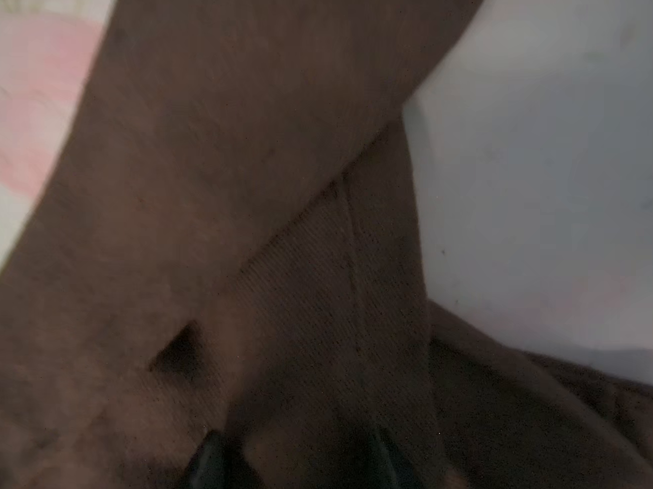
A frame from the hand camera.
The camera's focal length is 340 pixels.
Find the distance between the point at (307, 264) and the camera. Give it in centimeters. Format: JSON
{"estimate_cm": 11}
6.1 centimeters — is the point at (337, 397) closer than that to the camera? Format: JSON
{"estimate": false}
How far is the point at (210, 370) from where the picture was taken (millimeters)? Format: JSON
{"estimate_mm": 103}
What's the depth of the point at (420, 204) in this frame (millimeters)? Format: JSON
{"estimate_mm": 110}
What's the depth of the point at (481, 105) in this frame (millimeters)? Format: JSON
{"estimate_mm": 107}
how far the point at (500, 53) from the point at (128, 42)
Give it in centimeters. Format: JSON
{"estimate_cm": 12}
